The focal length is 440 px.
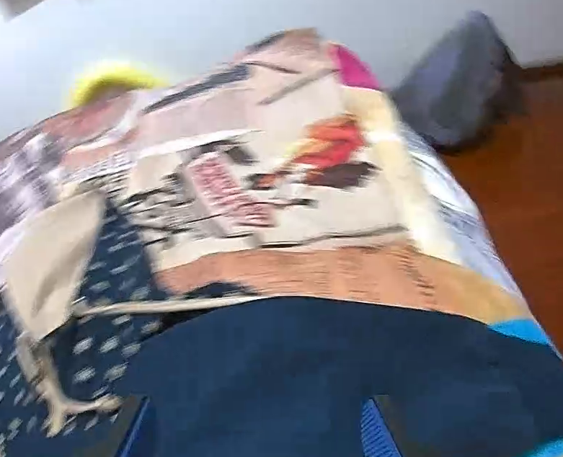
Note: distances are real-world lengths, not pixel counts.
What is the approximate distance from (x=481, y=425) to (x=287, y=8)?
4.628ft

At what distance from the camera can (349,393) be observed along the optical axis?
21.1 cm

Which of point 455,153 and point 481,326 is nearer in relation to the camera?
point 481,326

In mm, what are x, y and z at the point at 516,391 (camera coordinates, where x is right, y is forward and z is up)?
(139, 220, -89)

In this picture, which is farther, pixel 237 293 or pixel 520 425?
pixel 237 293

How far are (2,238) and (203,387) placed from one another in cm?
55.4

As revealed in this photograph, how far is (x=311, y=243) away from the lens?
37.3cm

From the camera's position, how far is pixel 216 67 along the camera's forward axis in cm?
74.6

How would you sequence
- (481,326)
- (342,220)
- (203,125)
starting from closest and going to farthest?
(481,326) < (342,220) < (203,125)

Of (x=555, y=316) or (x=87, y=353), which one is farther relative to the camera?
(x=555, y=316)

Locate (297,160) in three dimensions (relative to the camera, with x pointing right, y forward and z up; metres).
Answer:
(0.021, 0.572, 0.088)

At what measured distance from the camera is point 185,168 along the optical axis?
2.038ft

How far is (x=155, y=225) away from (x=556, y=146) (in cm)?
132.7

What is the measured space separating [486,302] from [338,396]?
0.497ft

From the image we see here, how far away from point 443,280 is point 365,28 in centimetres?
132.8

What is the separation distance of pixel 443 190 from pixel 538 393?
424 mm

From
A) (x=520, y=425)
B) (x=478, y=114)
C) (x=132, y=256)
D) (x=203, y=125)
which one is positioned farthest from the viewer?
(x=478, y=114)

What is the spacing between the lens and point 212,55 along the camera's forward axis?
55.22 inches

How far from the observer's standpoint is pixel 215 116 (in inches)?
26.31

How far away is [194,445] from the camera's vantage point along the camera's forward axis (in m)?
0.198

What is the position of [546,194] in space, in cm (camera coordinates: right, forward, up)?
(75.6, 111.1, 12.1)

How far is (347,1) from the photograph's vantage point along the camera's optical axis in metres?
1.344

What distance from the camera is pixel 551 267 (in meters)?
0.939
